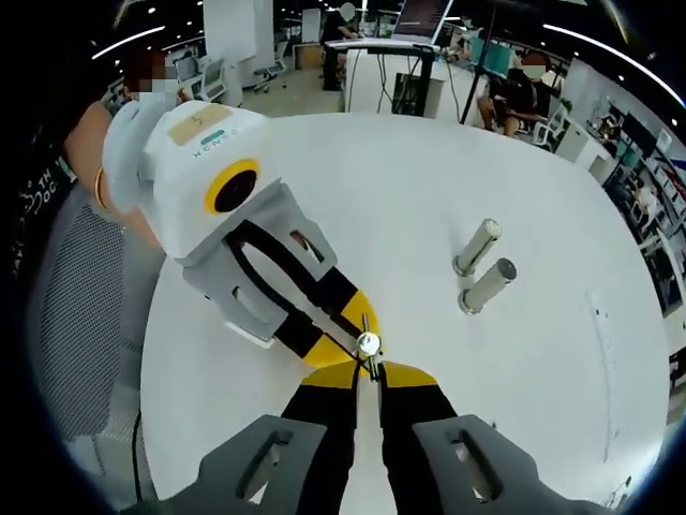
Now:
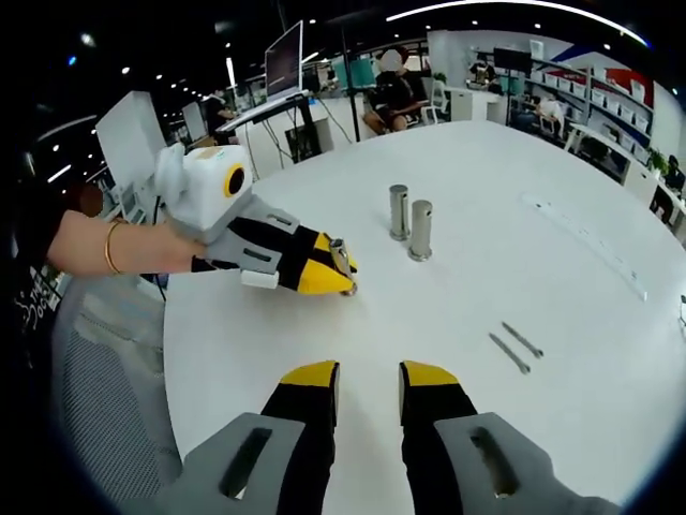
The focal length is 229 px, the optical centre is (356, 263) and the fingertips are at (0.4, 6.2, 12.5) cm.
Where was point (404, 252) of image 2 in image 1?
[456, 293]
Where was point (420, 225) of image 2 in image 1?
[491, 285]
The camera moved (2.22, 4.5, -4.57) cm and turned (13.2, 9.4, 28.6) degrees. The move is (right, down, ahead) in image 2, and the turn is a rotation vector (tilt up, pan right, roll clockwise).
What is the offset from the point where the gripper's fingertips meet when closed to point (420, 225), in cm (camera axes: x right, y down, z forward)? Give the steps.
Same point in image 1: (491, 285)
Lens distortion: large, but it has little effect on this depth
Corrected for the turn = (491, 285) rotated by (-13.2, -9.4, -28.6) degrees = (454, 278)
Shift in y = 278 - 225 = 53 px
Pixels from centre = 278 - 263 = 15 px
Depth = (focal length * move down - pixels from centre * move ahead) / shift = (229 * 4.5 - 15 * (-4.57)) / 53 = (1030.5 - (-68.55)) / 53 = 1099.05 / 53 = 20.7 cm
Right of the camera ~ 6.0 cm
Down from the camera ~ -3.6 cm
Offset = (right, down, depth) - fingertips = (6.0, -3.6, 20.7) - (0.4, 6.2, 12.5) = (5.6, -9.8, 8.2) cm
Between the fingers? no
